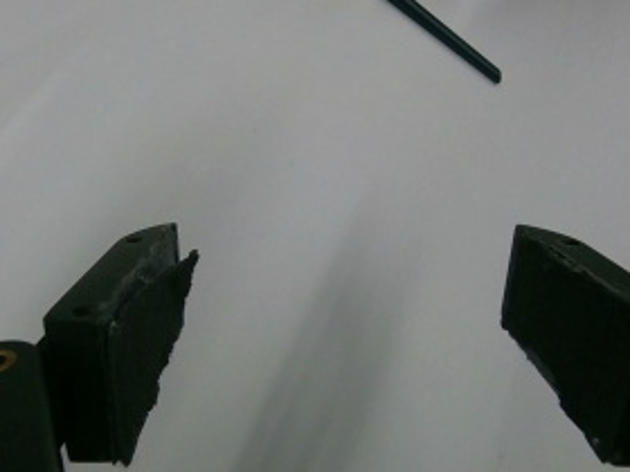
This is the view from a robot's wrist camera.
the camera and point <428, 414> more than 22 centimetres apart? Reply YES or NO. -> NO
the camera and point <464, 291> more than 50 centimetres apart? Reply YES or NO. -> NO
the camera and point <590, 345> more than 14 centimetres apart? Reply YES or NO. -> NO
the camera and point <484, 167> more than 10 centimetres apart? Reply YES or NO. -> YES
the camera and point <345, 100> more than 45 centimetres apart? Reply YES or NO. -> NO
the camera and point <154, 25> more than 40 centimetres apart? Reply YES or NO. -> NO
